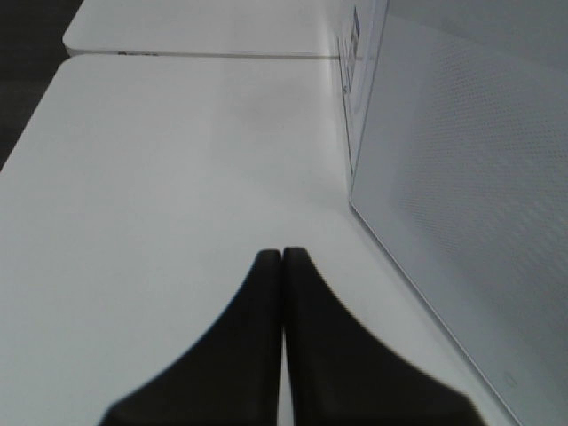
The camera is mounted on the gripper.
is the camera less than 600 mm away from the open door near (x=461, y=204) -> Yes
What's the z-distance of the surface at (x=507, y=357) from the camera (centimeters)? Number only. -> 26.7
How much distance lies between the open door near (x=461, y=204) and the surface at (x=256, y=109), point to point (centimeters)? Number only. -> 29.3
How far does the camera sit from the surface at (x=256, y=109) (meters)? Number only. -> 0.495
